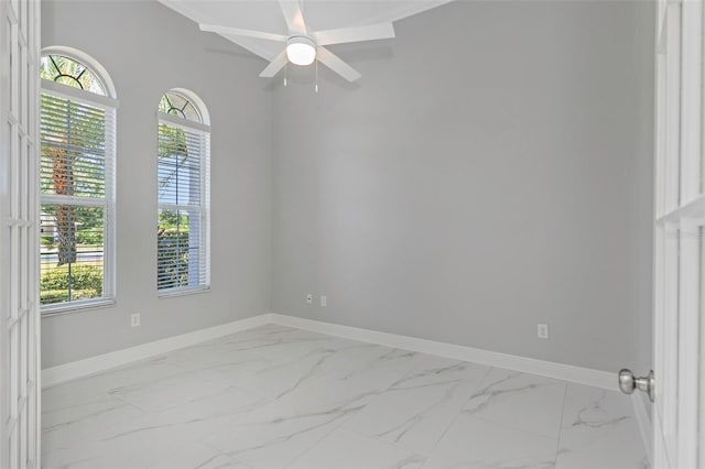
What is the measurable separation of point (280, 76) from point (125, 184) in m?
2.25

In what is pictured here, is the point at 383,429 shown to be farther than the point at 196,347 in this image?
No

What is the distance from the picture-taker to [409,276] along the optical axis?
380 centimetres

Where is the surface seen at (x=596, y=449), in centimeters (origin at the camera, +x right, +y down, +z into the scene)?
(133, 118, 209)

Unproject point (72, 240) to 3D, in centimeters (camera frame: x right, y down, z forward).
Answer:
(-229, 5, 312)

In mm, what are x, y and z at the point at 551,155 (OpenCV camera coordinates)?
(1620, -642, 3115)

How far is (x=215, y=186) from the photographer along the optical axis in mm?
4188

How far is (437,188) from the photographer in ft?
11.9

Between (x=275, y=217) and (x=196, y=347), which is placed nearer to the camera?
(x=196, y=347)

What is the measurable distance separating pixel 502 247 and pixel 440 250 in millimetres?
565

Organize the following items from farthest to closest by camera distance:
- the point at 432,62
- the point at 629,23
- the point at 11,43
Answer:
1. the point at 432,62
2. the point at 629,23
3. the point at 11,43

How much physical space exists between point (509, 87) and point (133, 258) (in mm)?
3631

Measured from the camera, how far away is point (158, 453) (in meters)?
2.04

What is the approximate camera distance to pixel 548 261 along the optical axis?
314 cm

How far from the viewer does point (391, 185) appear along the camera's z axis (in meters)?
3.87

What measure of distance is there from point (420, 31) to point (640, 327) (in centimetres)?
308

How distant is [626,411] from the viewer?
99.3 inches

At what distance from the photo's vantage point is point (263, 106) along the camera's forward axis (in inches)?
184

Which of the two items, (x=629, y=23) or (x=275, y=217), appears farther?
(x=275, y=217)

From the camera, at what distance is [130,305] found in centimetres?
343

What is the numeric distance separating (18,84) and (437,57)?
321 centimetres

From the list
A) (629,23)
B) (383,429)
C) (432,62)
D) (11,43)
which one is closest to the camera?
(11,43)

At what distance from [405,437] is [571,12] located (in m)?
3.36
